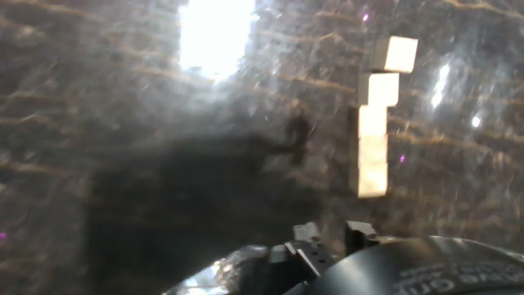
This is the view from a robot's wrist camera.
- Suppose the tan block @ (368, 147) moved straight down the image without any sideways drift. Would it end up in the right half of the frame?
A) no
B) yes
- B) yes
- Suppose the picture is rotated 270 degrees clockwise. Is the light-tan wooden block @ (368, 175) then in the top or bottom half?
A) bottom
B) top
- B) top
- To blur out the light-tan wooden block @ (368, 175) for privacy, which half of the image should I blur, right or left?
A) right
B) left
- A) right
